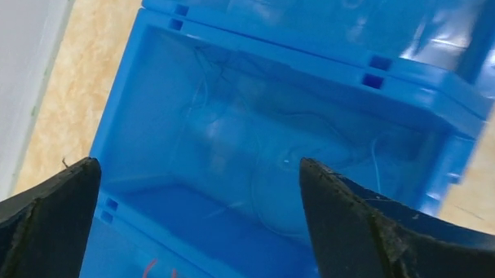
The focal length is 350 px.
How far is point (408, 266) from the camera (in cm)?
7.0
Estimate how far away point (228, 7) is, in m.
0.35
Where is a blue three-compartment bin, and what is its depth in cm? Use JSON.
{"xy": [316, 58], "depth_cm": 20.6}
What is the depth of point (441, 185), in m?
0.22
